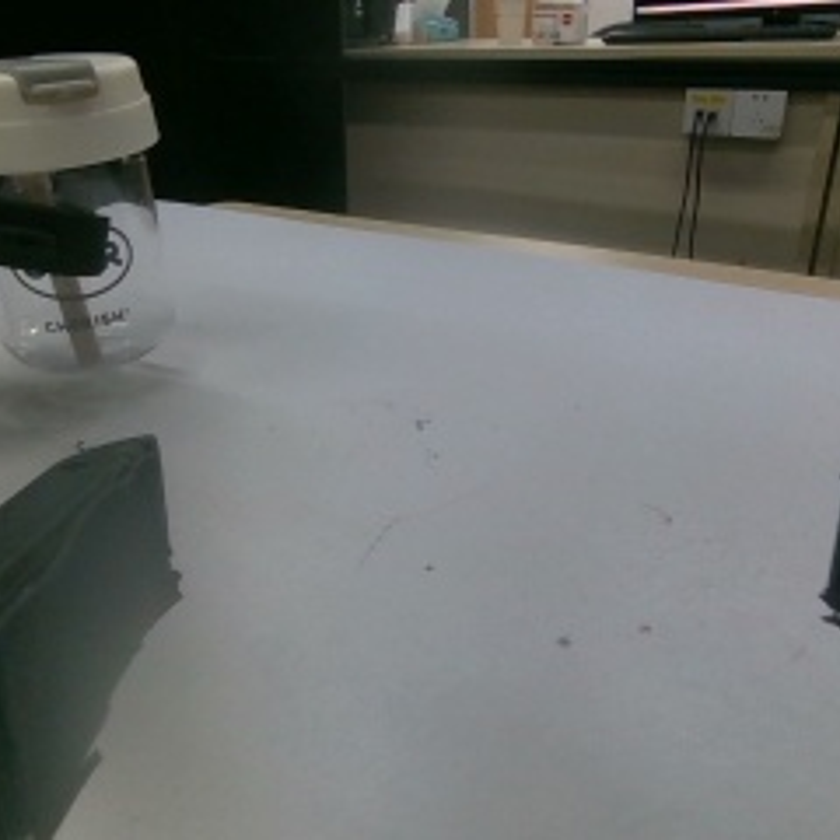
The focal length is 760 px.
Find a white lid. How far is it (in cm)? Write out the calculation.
Pixel: (43, 113)
Edge pixels: (25, 61), (35, 169)
Apparent span = √((35 − 25)² + (169 − 61)²) = 108 px
Actual span ≈ 3.4 cm
Depth = focal length × actual span ÷ apparent span = 760 × 3.4 ÷ 108 = 23.9 cm
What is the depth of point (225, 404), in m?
0.321
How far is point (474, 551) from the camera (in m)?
0.229
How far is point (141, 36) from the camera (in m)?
1.025
